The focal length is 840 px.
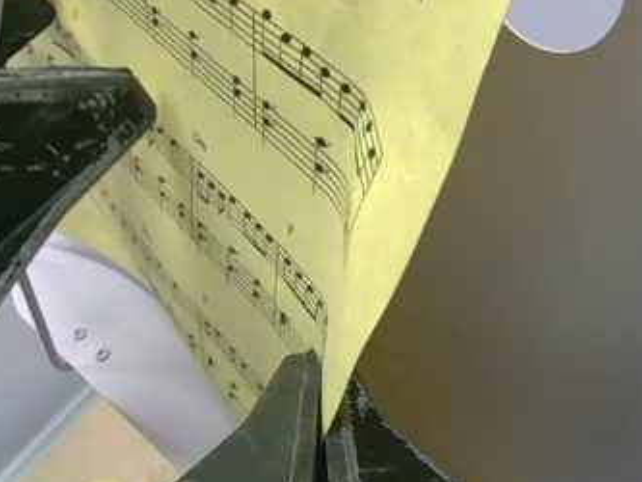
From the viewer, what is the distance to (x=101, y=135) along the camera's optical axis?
0.167 metres

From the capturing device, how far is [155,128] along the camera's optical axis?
0.176m

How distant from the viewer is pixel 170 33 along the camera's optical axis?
150 mm

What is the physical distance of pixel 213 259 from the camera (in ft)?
0.587

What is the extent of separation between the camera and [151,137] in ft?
0.588

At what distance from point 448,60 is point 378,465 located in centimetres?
4.5

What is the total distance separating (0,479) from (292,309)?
0.741 m

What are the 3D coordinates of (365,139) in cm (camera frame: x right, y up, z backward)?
(0.6, 1.3, -11.0)

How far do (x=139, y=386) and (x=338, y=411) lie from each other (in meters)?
0.157

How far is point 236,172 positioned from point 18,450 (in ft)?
2.549

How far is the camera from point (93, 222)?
0.248 m

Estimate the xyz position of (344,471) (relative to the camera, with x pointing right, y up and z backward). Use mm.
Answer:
(3, -25, -90)

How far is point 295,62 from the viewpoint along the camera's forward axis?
0.121m

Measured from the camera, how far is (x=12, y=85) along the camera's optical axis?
0.152 m

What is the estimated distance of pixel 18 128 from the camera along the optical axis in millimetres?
156

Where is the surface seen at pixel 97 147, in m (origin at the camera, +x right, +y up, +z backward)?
(-0.044, 0.018, -0.167)

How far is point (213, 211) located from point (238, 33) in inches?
1.83

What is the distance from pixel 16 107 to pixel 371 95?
78 mm
